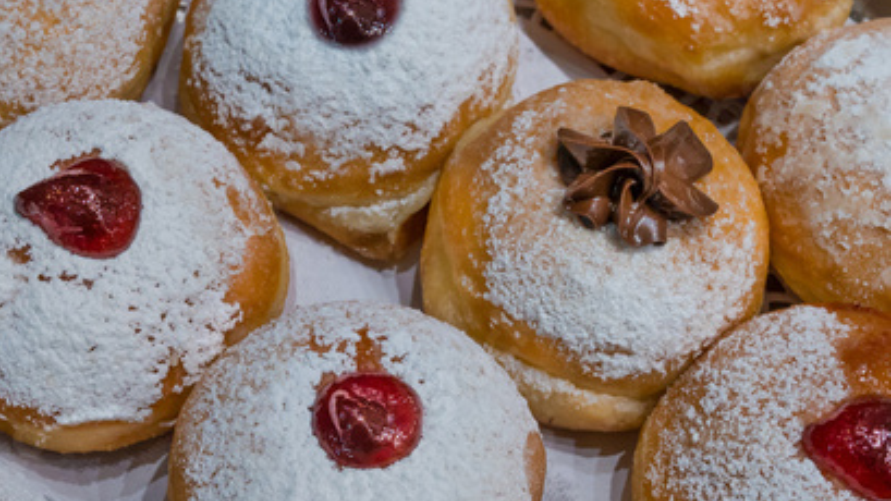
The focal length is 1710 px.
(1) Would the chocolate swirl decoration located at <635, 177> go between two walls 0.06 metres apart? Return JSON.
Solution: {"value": true}
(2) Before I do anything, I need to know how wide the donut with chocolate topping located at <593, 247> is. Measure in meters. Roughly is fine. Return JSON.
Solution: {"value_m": 0.07}
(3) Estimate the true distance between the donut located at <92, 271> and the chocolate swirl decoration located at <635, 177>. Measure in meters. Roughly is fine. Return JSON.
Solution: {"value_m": 0.12}
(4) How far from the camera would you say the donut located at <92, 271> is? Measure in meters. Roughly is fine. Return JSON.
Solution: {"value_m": 0.39}
